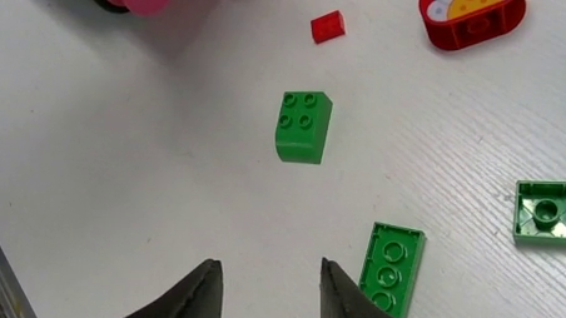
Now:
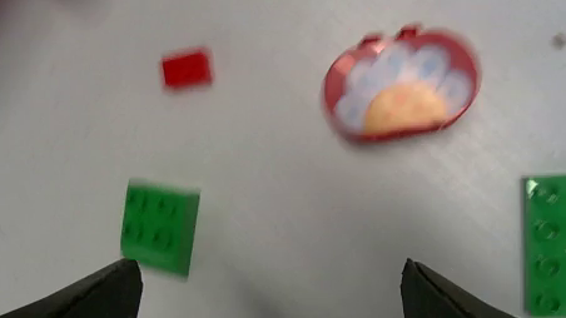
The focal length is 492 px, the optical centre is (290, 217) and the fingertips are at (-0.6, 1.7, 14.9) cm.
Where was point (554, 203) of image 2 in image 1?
out of view
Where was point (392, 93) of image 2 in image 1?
out of view
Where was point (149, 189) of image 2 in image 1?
[298, 92]
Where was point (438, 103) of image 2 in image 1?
out of view
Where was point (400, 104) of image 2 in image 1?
out of view
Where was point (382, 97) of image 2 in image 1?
out of view
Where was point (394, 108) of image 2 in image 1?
[467, 2]
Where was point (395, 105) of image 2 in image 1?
[467, 1]
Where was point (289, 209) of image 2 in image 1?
[397, 101]
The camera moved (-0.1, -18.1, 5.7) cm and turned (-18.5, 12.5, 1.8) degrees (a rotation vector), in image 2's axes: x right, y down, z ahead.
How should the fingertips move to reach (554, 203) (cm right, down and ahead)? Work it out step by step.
Same point in image 1: out of view, so can't triangulate
Depth ≈ 20.9 cm
Right of the camera = (x - centre x) · depth / focal length = (554 - 290) · 20.9 / 492 = 11.2 cm
Down from the camera = (y - centre y) · depth / focal length = (203 - 217) · 20.9 / 492 = -0.6 cm
From the fingertips = (right, down, depth) - fingertips = (11.2, -0.6, 20.9) - (-0.6, 1.7, 14.9) = (11.8, -2.3, 6.0) cm
Is that point where the fingertips would close? no
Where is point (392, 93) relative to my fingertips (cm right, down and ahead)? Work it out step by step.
Same point in image 1: out of view, so can't triangulate
Depth ≈ 20.0 cm
Right of the camera = (x - centre x) · depth / focal length = (392 - 290) · 20.0 / 492 = 4.1 cm
Down from the camera = (y - centre y) · depth / focal length = (93 - 217) · 20.0 / 492 = -5.0 cm
From the fingertips = (right, down, depth) - fingertips = (4.1, -5.0, 20.0) - (-0.6, 1.7, 14.9) = (4.7, -6.7, 5.1) cm
Is that point where the fingertips would close? no
